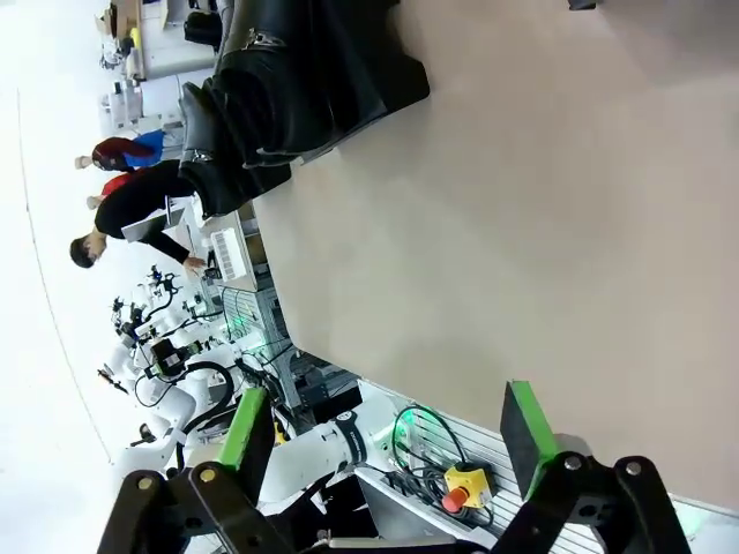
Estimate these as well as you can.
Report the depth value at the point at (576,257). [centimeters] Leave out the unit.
31.7
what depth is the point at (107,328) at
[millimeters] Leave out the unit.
4305
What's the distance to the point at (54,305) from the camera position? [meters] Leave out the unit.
3.866
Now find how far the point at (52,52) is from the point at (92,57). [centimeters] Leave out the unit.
51.5
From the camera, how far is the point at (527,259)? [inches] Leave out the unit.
14.3
